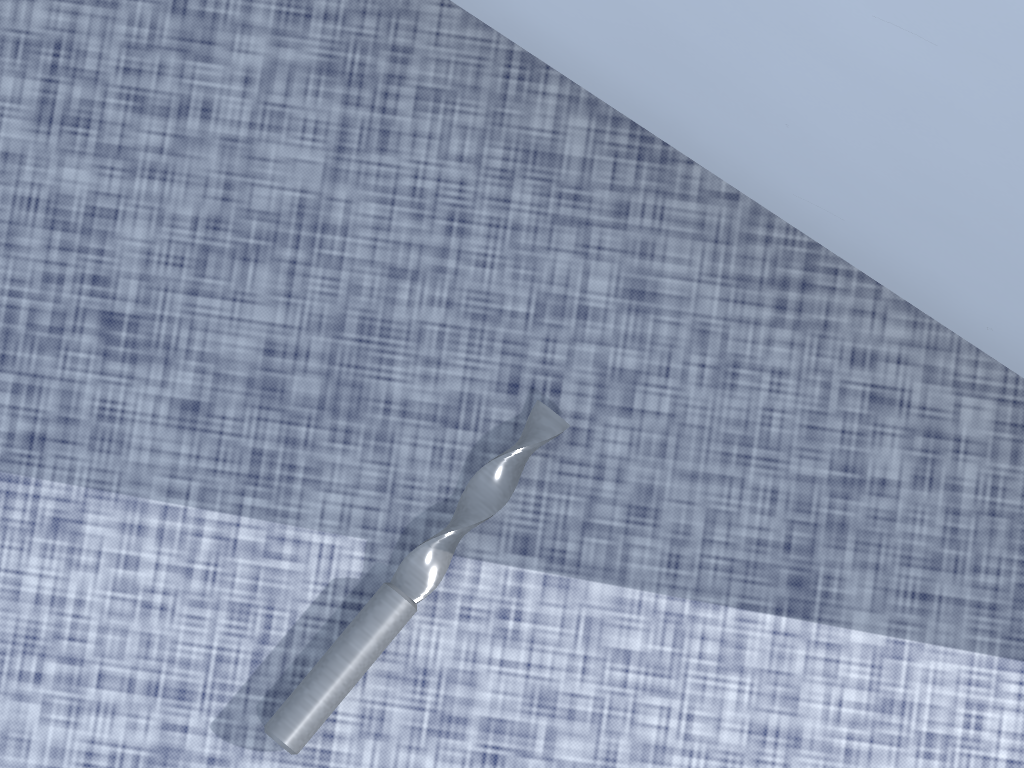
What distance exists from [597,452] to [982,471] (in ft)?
0.267

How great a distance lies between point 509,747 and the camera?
64.3 cm

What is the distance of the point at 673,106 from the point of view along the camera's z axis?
0.632 meters

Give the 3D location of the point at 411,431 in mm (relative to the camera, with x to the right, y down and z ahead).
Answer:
(-21, 10, 653)

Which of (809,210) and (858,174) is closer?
(858,174)

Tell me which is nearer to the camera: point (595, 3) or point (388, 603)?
point (595, 3)

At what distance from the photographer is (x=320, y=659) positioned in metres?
0.640

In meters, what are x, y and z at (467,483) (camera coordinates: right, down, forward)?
(-0.009, 0.021, 0.651)

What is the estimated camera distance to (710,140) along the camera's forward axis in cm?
63.8

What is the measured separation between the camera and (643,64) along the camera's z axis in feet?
2.025

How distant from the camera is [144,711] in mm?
644

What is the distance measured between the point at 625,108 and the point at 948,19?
181mm

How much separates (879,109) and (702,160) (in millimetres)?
113

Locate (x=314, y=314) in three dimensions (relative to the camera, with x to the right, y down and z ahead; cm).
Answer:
(-4.2, -1.5, 65.7)

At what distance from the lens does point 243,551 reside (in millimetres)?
649

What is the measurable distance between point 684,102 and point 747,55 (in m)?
0.058

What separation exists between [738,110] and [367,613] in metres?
0.130

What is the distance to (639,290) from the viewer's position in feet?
2.159

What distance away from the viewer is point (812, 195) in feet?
2.060

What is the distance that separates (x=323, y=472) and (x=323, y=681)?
0.149ft
